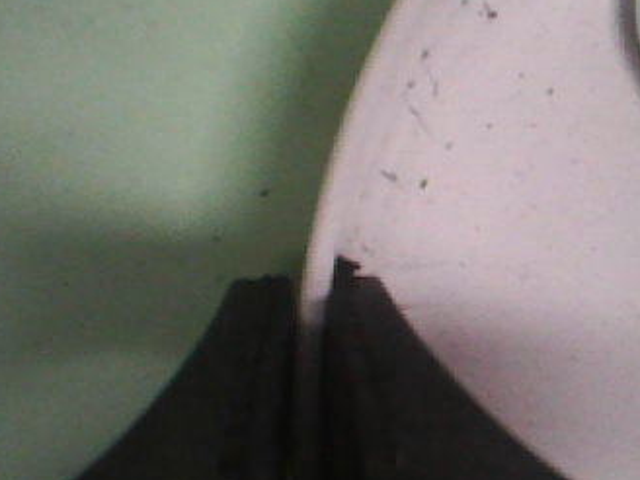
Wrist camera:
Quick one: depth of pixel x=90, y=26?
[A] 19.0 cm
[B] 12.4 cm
B

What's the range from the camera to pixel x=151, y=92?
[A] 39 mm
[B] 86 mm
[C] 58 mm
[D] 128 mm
D

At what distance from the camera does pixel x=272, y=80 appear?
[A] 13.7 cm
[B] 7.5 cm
A

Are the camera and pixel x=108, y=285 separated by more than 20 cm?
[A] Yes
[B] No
B

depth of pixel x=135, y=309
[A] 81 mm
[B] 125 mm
B

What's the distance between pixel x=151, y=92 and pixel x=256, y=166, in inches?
0.7 in

